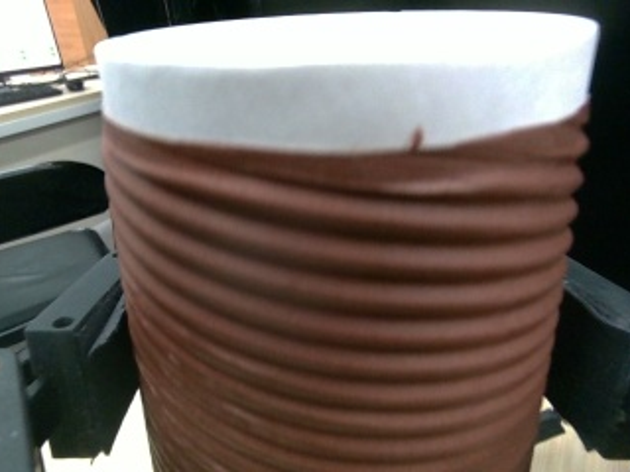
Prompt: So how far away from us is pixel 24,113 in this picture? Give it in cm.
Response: About 130.9 cm.

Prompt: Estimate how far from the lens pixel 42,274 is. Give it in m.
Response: Estimated at 1.047 m.

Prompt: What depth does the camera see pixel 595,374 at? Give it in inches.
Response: Approximately 2.9 in.

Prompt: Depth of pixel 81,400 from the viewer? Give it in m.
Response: 0.065 m or so.

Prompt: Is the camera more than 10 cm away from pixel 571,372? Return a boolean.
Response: False

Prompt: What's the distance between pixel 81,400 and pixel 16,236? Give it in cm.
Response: roughly 101.7 cm

